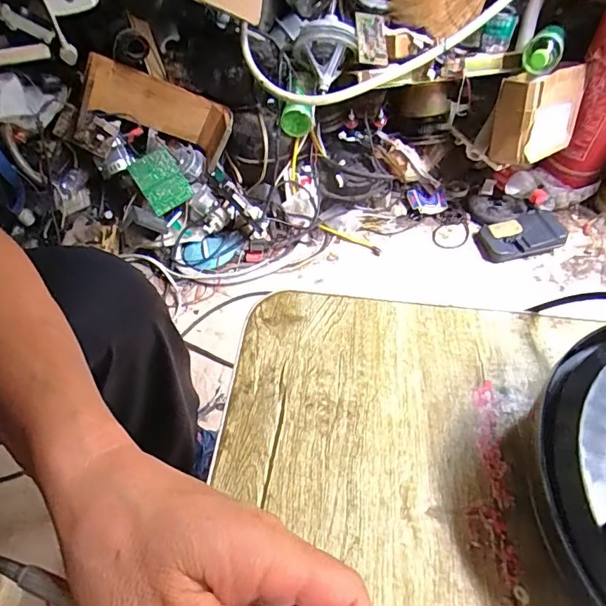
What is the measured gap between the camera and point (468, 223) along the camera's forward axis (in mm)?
1166

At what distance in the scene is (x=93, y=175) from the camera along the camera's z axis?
1093mm

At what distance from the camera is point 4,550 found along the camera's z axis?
71.9cm

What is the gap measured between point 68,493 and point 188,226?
922 mm

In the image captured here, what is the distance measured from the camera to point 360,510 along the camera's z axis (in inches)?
11.95

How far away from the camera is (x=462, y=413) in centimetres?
34.9

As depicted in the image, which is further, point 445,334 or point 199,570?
point 445,334

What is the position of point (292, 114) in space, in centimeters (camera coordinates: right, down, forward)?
(-2.4, -39.6, 100.9)

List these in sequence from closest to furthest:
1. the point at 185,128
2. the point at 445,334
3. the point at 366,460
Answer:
1. the point at 366,460
2. the point at 445,334
3. the point at 185,128

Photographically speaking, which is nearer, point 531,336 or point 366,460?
point 366,460

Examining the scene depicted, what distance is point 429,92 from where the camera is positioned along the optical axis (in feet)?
3.468

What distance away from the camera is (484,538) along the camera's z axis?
0.295 metres

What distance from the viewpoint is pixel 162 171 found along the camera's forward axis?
1.022 metres

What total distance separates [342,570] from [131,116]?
1.042 meters

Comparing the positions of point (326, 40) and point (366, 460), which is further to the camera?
point (326, 40)

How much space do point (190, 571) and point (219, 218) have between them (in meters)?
0.941

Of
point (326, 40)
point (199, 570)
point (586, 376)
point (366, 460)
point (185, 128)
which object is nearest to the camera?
point (199, 570)

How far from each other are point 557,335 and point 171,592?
34.9 cm

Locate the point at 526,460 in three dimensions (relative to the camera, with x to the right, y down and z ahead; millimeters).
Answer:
(127, 90, 274)

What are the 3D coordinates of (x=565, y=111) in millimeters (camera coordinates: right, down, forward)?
(552, -403, 1027)

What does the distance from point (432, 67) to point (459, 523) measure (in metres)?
0.933

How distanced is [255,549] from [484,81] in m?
1.088

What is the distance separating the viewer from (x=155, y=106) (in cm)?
101.2
